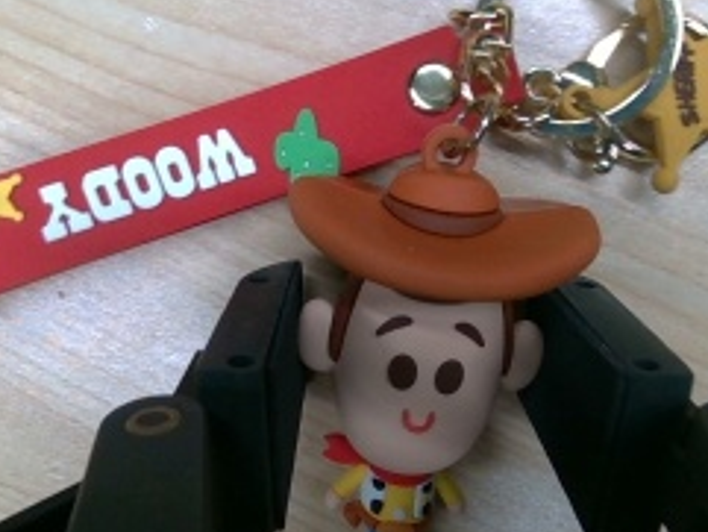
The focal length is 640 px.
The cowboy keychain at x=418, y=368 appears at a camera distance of 7.4cm.
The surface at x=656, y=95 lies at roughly 9.5cm from the camera.
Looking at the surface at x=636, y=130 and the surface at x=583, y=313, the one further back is the surface at x=636, y=130.
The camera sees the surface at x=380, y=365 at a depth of 7.5cm.
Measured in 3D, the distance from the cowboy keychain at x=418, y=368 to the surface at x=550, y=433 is 2.2cm.
